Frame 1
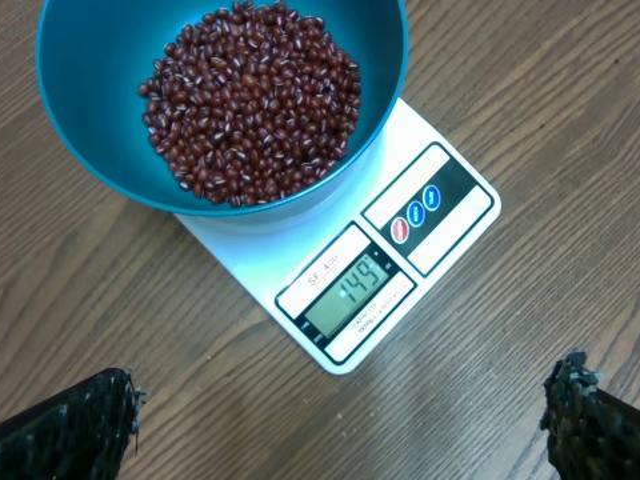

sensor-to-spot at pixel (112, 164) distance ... 21.0 centimetres.
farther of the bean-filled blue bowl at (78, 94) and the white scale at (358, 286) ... The white scale.
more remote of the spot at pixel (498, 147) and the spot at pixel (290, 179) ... The spot at pixel (498, 147).
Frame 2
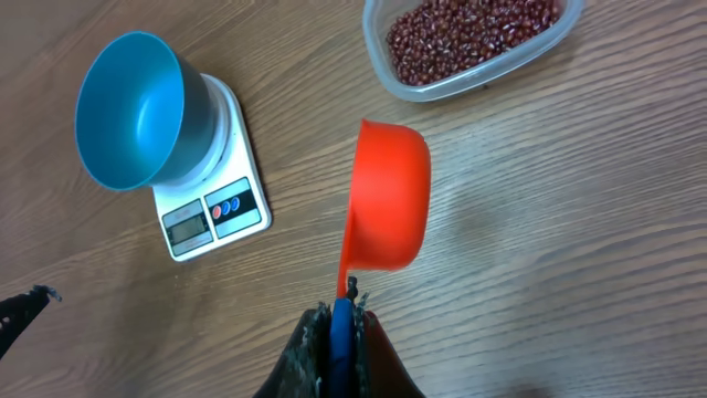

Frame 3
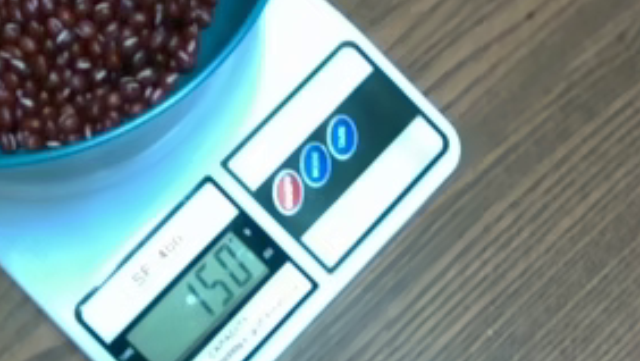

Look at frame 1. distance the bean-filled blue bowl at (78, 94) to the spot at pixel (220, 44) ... 8.1 centimetres.
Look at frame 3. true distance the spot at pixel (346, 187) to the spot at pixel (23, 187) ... 11.4 centimetres.
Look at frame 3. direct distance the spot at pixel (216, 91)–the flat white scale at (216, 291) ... 7.1 centimetres.
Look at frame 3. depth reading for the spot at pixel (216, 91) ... 26.3 centimetres.
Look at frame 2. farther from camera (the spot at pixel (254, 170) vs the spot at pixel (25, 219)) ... The spot at pixel (25, 219).
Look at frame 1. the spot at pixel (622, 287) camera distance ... 26.7 centimetres.
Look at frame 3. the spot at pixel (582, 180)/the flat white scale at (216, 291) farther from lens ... The spot at pixel (582, 180).
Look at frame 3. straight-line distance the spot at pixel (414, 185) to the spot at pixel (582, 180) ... 7.3 centimetres.
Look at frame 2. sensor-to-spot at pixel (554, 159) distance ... 31.0 centimetres.
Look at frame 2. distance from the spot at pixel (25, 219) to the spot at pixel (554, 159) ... 78.9 centimetres.
